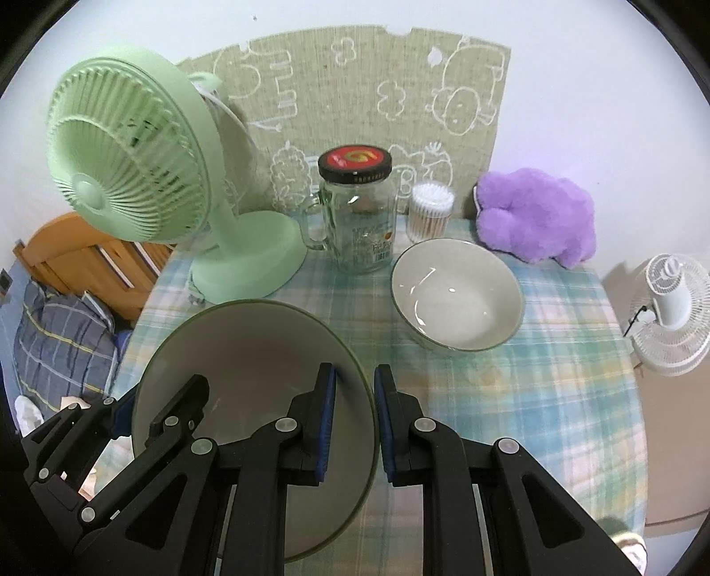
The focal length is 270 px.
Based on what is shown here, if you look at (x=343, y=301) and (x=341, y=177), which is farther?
(x=343, y=301)

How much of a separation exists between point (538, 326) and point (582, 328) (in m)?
0.078

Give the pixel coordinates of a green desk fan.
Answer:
(133, 169)

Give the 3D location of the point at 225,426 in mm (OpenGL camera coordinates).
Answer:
(-80, -77, -146)

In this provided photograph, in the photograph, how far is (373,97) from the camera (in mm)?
261

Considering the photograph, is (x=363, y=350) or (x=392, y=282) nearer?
(x=392, y=282)

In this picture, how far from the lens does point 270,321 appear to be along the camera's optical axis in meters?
0.136

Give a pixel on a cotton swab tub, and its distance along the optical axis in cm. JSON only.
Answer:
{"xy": [431, 213], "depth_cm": 30.4}

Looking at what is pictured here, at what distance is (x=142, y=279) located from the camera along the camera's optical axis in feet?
1.726

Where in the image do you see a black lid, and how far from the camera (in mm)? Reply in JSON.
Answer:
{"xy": [356, 165], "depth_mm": 223}

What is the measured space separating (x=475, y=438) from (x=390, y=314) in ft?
0.514

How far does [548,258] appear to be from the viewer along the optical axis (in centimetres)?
31.9

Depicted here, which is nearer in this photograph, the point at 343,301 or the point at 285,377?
the point at 285,377

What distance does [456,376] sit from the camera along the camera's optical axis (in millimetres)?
247

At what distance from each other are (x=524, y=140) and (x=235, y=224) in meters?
0.406

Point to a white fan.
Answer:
(670, 306)

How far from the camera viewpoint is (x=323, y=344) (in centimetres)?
12.6

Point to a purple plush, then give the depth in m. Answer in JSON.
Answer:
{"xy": [537, 217], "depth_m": 0.286}

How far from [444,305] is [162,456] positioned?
27.3 centimetres

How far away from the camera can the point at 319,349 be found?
0.424 feet

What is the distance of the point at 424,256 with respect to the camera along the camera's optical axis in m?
0.259

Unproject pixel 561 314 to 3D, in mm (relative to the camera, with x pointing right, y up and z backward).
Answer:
(268, -15, -277)
